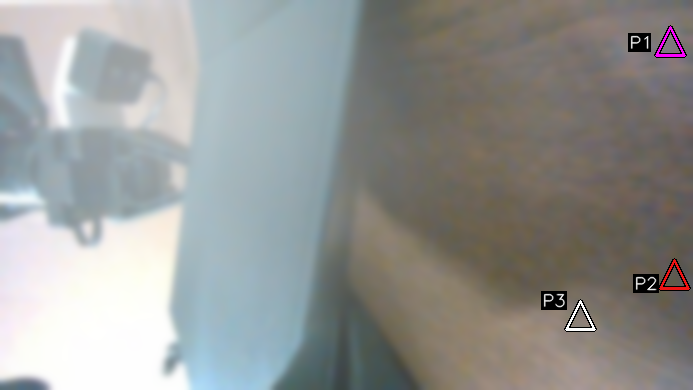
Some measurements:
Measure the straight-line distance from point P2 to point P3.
Roughly 0.9 inches.
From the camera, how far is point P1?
2.1 inches from the camera.
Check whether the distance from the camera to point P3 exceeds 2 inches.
yes
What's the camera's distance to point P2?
Maybe 2.4 inches.
